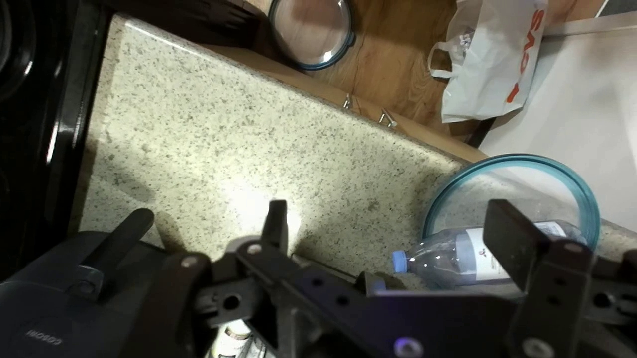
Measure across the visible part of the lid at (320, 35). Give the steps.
True span ~ 28.4 cm
Edge pixels: (273, 35), (354, 35)
Span in the image = 354 - 273 = 81 px
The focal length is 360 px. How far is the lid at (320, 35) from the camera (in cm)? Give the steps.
Depth = focal length * true span / span in the image = 360 * 28.4 / 81 = 126.2 cm
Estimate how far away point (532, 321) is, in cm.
7.6
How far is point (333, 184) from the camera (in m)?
0.56
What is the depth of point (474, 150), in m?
1.12
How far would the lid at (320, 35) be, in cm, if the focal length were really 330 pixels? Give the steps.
Depth = focal length * true span / span in the image = 330 * 28.4 / 81 = 115.7 cm
